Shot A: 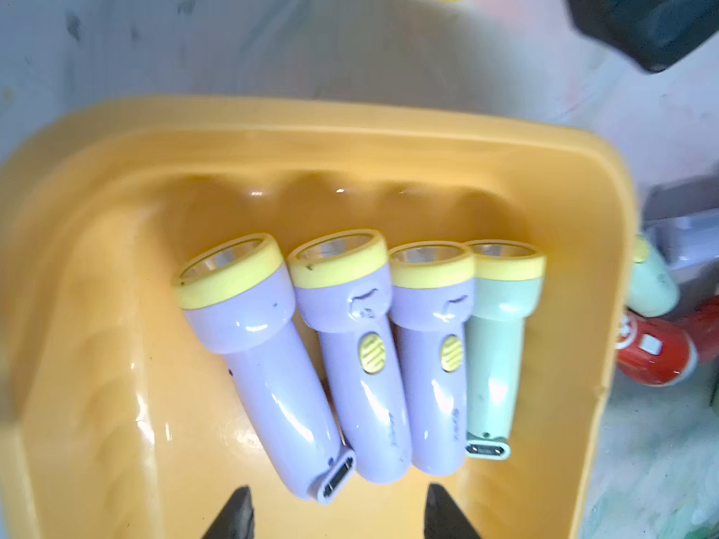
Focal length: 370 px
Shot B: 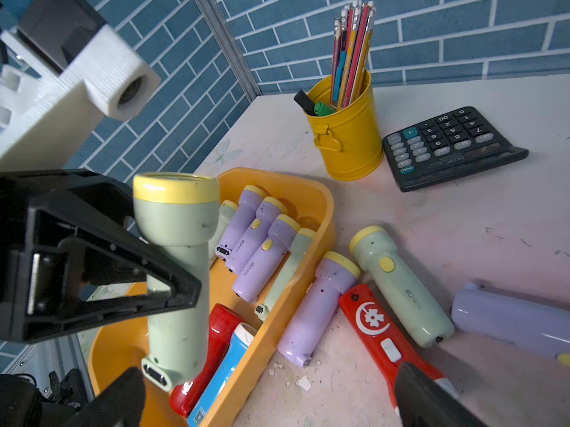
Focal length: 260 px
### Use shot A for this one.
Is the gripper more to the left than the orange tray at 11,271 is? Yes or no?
No

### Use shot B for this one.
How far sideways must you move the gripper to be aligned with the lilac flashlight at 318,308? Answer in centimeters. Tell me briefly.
It comes to 6.0 centimeters to the right.

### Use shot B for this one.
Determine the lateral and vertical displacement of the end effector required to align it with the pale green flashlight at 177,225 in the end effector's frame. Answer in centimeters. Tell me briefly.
Roughly 4.3 centimeters to the left and 3.3 centimeters up.

